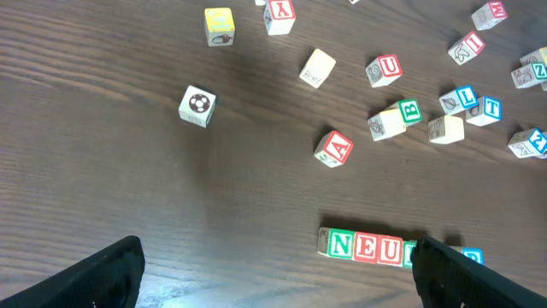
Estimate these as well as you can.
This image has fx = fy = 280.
Query: In the left-right direction, how far is the wooden cube at x=385, y=69 from the fingers?
1. 14.1 cm to the left 2. 14.1 cm to the right
Result: 2
Query: tcp to the wooden cube at x=385, y=69 along the approach axis, how far
1. 18.6 cm 2. 47.6 cm 3. 29.8 cm 4. 11.6 cm
Result: 3
Query: What's the image-vertical offset of the wooden cube at x=385, y=69 from the gripper's line in the wrist camera? In cm, please.
Result: 1.3 cm up
